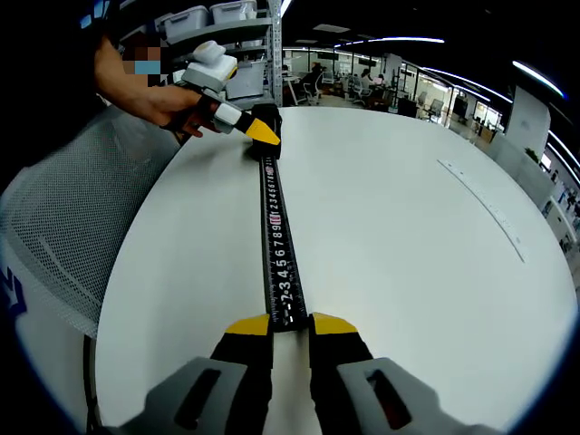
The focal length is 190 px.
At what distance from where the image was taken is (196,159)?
315mm

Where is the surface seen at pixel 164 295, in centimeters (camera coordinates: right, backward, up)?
(-11.4, -13.2, -6.4)

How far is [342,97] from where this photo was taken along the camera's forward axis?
4616 mm

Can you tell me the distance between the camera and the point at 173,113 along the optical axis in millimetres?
211

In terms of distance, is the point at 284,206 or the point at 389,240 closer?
the point at 389,240

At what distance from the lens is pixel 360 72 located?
410.9 cm

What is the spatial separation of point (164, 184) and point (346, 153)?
315 millimetres

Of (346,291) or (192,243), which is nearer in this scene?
(346,291)

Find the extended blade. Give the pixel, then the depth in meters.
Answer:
(276,246), 0.164 meters

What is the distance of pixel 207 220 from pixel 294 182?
11.9cm

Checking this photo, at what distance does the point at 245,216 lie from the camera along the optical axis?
20.2cm

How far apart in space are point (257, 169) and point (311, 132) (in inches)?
7.51

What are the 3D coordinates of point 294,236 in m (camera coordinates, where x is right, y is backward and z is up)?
(0.000, -0.181, -0.013)

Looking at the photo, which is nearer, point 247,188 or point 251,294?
point 251,294

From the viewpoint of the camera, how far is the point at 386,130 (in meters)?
0.440

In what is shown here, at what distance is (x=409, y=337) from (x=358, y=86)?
559.4cm

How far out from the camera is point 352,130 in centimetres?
41.1

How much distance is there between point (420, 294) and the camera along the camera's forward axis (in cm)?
13.3
